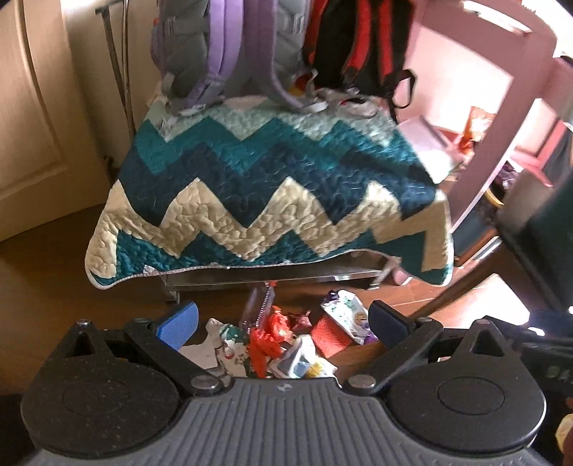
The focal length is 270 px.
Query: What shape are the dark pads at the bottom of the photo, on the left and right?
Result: They are round, like thick discs.
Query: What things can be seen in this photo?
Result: There are two backpacks, a patterned cloth, a pile of small colorful items on the floor, a wooden door, and dark gripper parts with blue tips.
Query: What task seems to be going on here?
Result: Possibly picking up items from the floor
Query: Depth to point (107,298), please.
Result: 26.1 in
